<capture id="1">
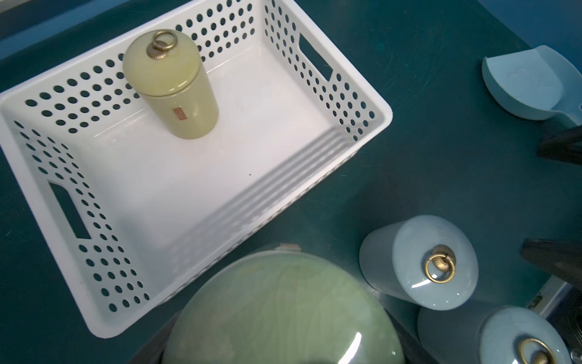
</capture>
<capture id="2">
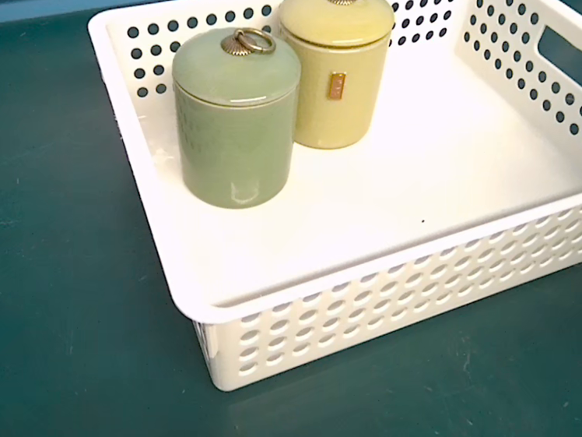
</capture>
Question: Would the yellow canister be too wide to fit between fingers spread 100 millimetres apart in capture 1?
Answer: No.

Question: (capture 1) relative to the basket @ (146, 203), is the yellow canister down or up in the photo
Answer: up

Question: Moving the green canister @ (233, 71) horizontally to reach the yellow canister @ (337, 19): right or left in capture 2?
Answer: right

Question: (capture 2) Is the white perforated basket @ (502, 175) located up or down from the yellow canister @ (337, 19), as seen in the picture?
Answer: down

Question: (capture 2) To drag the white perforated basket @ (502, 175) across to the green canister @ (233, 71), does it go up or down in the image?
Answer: up

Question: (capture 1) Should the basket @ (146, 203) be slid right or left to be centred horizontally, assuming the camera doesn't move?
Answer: right

